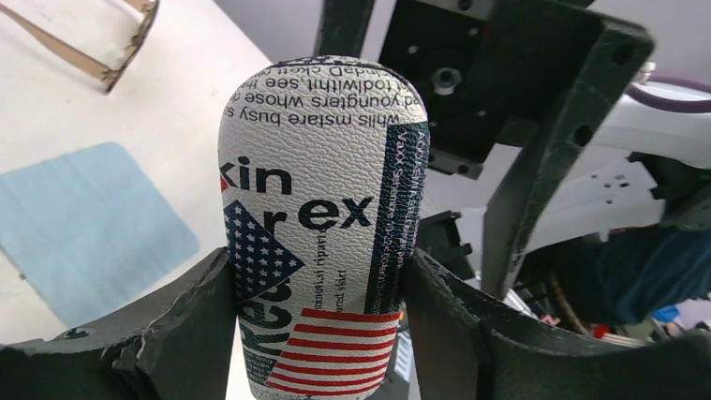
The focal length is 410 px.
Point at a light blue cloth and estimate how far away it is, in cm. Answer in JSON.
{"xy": [81, 221], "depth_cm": 32.9}
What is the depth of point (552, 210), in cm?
43.9
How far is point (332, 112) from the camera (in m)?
0.10
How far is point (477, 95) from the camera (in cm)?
19.3
